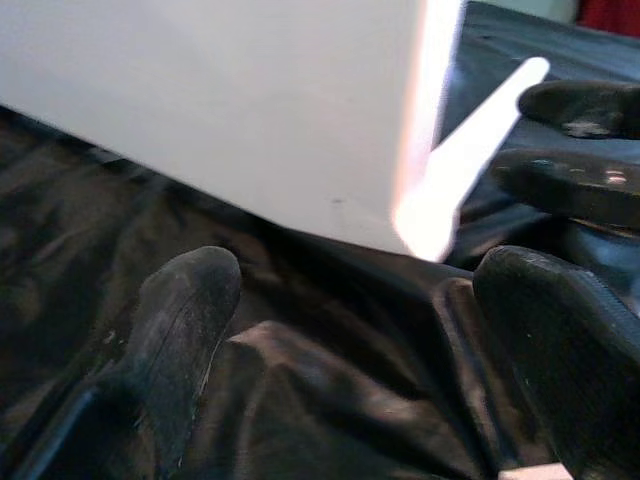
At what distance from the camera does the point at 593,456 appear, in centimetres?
6.3 cm

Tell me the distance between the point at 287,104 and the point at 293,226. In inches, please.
2.5 in

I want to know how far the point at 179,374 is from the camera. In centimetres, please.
6.8 cm

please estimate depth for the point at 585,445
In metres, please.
0.065 m

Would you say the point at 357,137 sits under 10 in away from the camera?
yep

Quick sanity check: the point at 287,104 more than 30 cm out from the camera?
nope

